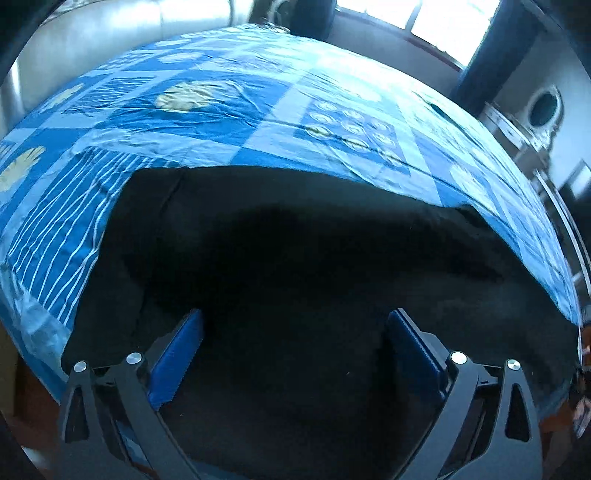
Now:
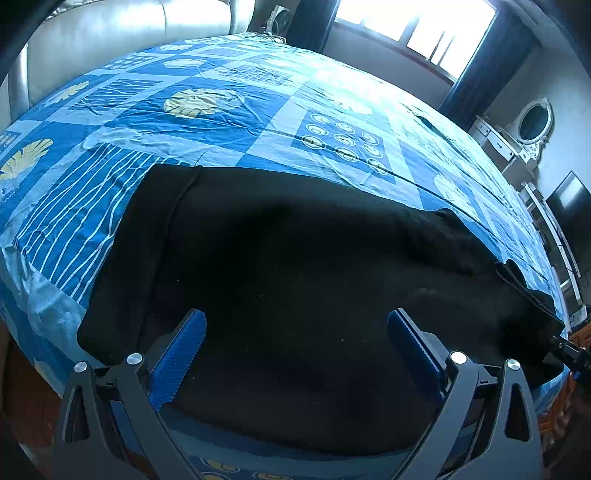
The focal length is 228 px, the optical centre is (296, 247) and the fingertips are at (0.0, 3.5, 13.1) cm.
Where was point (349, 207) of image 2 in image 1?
[359, 207]
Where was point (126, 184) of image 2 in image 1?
[110, 191]
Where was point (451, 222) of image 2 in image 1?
[474, 221]
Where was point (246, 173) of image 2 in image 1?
[234, 173]
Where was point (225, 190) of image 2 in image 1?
[212, 193]
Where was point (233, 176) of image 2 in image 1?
[220, 176]
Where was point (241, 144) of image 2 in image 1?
[237, 137]
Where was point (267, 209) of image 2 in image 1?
[260, 210]
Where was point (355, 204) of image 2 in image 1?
[366, 203]
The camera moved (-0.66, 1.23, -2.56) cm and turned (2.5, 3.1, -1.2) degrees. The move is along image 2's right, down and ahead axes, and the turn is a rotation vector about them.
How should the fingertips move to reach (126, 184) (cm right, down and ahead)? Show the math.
In image 1: (110, 191)
Lens distortion: too large to triangulate
Depth ≈ 15.6 cm
Right of the camera ≈ -15.3 cm
Down from the camera ≈ -5.6 cm
From the fingertips = (right, down, depth) − fingertips = (-15.3, -5.6, 15.6) − (0.0, 3.5, 13.1) = (-15.3, -9.1, 2.5) cm
Would closing now pinch that exact spot? no
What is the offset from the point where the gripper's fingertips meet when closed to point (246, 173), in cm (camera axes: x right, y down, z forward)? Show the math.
In image 1: (234, 173)
Lens distortion: small
Without the rotation = (234, 173) rotated by (-2.5, -3.1, 1.2) degrees = (223, 181)
Parallax in x = 223 − 246 = -23 px
Pixels from centre = 223 − 296 = -73 px
Depth = (focal length × move right − pixels from centre × move ahead) / parallax = (228 × (-0.66) − (-73) × (-2.56)) / (-23) = (-150.48 − 186.88) / (-23) = -337.36 / (-23) = 14.7 cm
Right of the camera ≈ -3.4 cm
Down from the camera ≈ -5.0 cm
From the fingertips = (right, down, depth) − fingertips = (-3.4, -5.0, 14.7) − (0.0, 3.5, 13.1) = (-3.4, -8.5, 1.6) cm
Would closing now pinch that exact spot? no
